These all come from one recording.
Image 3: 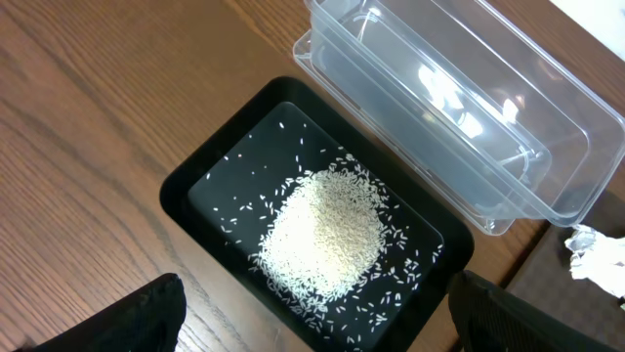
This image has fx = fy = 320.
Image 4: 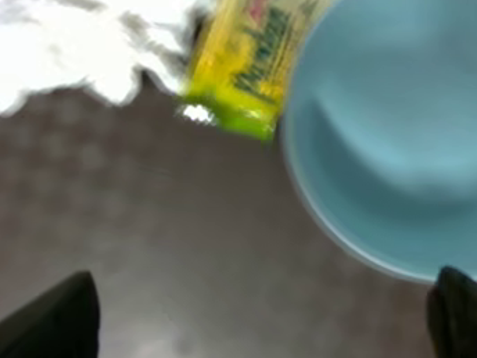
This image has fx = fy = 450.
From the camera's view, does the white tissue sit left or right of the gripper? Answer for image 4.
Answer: left
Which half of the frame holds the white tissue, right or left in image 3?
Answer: right
